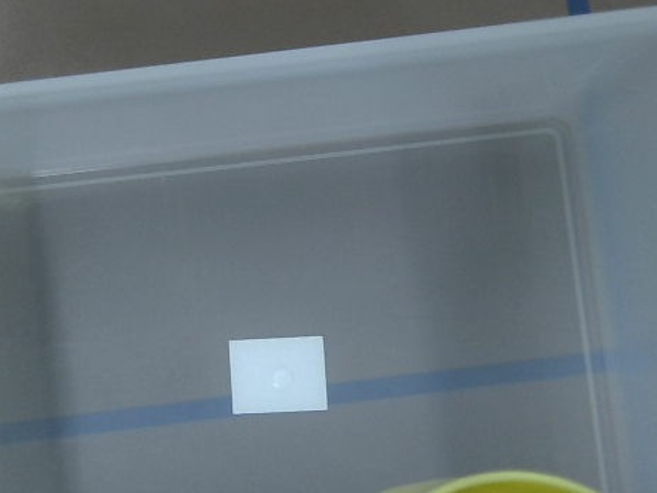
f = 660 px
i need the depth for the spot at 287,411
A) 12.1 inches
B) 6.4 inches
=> A) 12.1 inches
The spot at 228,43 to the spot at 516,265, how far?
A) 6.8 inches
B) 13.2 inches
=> A) 6.8 inches
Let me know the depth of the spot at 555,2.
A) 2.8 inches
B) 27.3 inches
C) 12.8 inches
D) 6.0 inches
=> C) 12.8 inches
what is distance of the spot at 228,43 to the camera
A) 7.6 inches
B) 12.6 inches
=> B) 12.6 inches
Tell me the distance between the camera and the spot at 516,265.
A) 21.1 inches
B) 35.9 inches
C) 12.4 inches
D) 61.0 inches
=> C) 12.4 inches
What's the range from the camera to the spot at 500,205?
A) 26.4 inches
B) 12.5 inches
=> B) 12.5 inches
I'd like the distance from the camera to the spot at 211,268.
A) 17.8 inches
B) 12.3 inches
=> B) 12.3 inches
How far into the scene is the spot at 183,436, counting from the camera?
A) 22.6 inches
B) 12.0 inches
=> B) 12.0 inches
